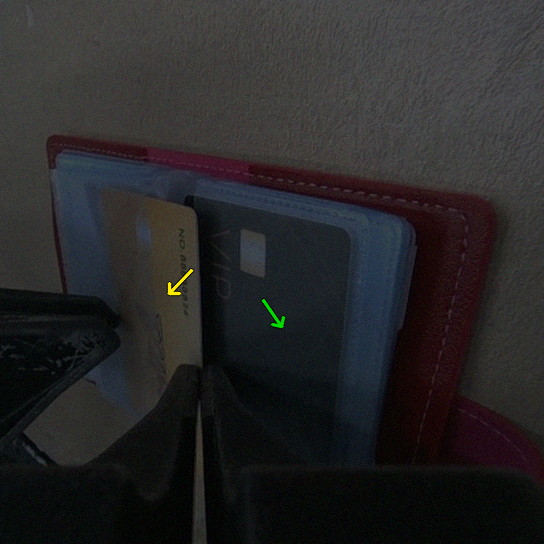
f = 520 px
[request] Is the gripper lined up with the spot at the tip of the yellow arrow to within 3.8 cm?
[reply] yes
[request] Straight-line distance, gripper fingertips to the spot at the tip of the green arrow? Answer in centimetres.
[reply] 3.4 cm
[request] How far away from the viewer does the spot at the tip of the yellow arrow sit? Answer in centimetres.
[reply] 15.1 cm
